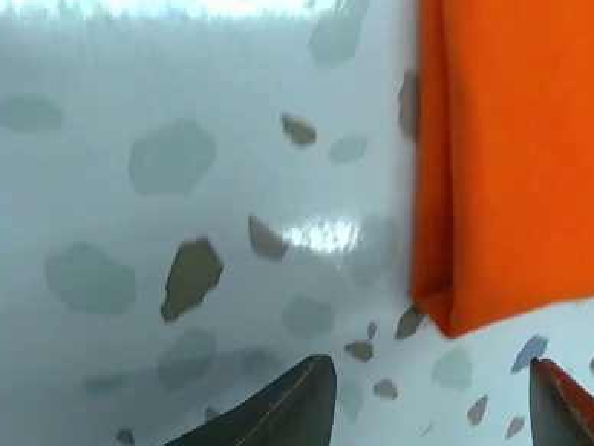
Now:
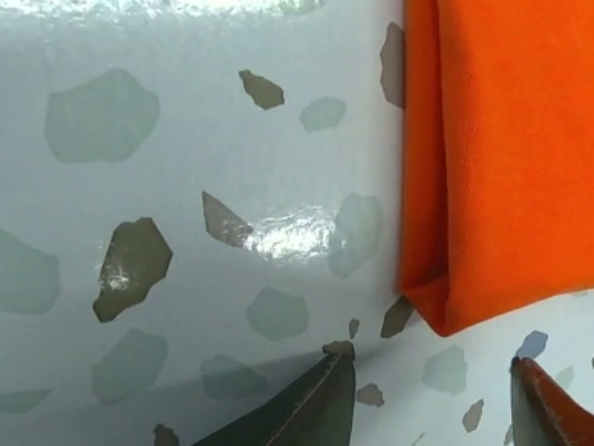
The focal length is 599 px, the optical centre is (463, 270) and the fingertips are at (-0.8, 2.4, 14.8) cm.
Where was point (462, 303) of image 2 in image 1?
[467, 309]
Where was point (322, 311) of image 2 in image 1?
[345, 316]
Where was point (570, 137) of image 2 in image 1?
[565, 165]
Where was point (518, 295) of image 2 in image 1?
[519, 302]
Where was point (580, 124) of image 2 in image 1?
[575, 155]
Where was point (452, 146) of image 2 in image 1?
[456, 177]
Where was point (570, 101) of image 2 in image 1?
[564, 135]
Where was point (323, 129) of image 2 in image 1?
[349, 161]
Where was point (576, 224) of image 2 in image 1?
[567, 244]
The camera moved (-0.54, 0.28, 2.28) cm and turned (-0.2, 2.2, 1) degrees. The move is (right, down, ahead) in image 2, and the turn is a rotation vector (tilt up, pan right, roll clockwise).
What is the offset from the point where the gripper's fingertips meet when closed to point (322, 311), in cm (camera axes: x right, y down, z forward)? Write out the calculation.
Same point in image 1: (345, 316)
Lens distortion: small
Without the rotation = (345, 316) rotated by (0.2, -2.2, -1) degrees = (322, 317)
Disparity in y = 317 - 311 = 6 px, too small to triangulate
Depth: about 14.5 cm
Right of the camera = (x - centre x) * depth / focal length = (322 - 463) * 14.5 / 599 = -3.4 cm
Down from the camera = (y - centre y) * depth / focal length = (311 - 270) * 14.5 / 599 = 1.0 cm
Offset = (right, down, depth) - fingertips = (-3.4, 1.0, 14.5) - (-0.8, 2.4, 14.8) = (-2.6, -1.4, -0.3) cm
Between the fingers? maybe
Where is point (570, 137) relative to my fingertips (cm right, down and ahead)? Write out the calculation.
Same point in image 1: (565, 165)
Lens distortion: small
Without the rotation = (565, 165) rotated by (0.2, -2.2, -1) degrees = (540, 162)
Disparity in x = 540 - 570 = -30 px
Pixels from centre = 540 - 463 = 77 px
Depth = (focal length * move right - pixels from centre * move ahead) / disparity = (599 * (-0.54) - 77 * 2.28) / (-30) = (-323.46 - 175.56) / (-30) = -499.02 / (-30) = 16.6 cm
Right of the camera = (x - centre x) * depth / focal length = (570 - 463) * 16.6 / 599 = 3.0 cm
Down from the camera = (y - centre y) * depth / focal length = (137 - 270) * 16.6 / 599 = -3.7 cm
Offset = (right, down, depth) - fingertips = (3.0, -3.7, 16.6) - (-0.8, 2.4, 14.8) = (3.8, -6.1, 1.8) cm
Between the fingers? no
